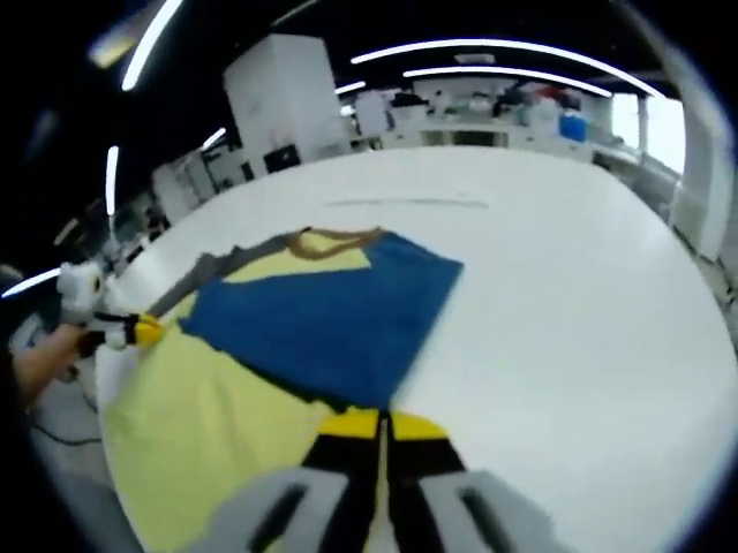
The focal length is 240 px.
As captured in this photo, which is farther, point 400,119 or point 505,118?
point 505,118

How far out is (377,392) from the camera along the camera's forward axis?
12.9 centimetres

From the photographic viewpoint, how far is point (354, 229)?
0.317m

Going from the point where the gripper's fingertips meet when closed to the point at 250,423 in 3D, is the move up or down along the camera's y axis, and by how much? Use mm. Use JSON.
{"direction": "down", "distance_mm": 32}

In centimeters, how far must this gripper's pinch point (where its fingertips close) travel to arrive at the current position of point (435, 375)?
2.8

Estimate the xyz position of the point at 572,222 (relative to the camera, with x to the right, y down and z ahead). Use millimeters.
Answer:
(267, -103, 244)

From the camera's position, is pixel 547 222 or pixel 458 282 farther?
pixel 547 222

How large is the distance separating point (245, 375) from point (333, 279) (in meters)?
0.120

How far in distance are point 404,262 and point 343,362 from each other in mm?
117

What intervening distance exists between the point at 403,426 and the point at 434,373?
0.184 ft

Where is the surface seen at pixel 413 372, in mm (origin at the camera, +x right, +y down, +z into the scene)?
(21, 47, 146)

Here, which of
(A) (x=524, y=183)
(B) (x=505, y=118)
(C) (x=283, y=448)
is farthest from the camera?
(B) (x=505, y=118)

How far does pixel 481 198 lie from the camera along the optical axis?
331mm

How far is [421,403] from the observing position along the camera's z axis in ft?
0.424

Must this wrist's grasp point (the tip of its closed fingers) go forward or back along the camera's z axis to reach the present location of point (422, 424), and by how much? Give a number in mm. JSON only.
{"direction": "back", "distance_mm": 34}

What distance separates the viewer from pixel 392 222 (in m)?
0.311

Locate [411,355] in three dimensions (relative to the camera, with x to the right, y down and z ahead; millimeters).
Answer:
(20, 36, 147)

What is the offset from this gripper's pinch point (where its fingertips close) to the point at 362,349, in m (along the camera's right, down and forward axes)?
(-0.022, -0.021, 0.029)

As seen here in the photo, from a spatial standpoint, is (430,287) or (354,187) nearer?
(430,287)

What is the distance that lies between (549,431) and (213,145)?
6.385 m

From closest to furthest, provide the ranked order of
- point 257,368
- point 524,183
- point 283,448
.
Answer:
point 283,448 → point 257,368 → point 524,183

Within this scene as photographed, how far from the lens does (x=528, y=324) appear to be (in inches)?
5.99

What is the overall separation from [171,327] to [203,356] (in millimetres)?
124

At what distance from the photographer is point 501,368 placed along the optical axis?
13.4 cm

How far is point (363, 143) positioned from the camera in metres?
2.616

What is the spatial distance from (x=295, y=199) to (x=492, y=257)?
0.484 m

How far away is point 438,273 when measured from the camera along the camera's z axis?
0.201 meters
